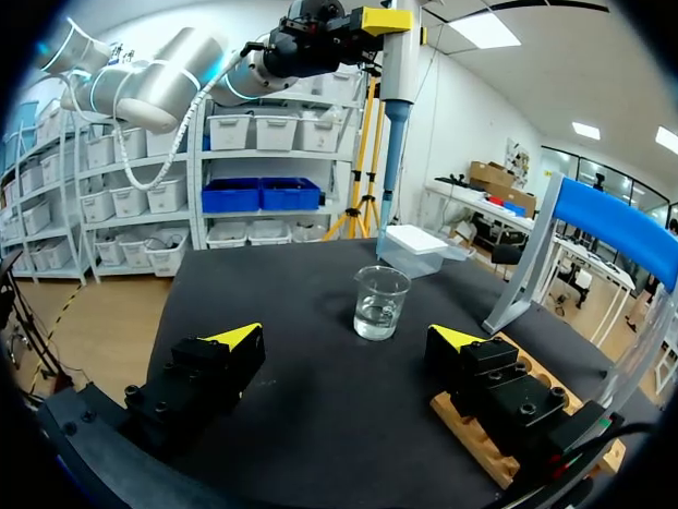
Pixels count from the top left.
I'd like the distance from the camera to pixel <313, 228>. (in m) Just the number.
1.886
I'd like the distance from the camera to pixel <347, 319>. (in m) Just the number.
0.324
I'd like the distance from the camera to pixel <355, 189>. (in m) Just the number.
1.642
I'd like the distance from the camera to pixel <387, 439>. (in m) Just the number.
0.163
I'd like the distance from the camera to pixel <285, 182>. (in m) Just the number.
1.892
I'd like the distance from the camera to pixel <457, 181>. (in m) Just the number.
2.078
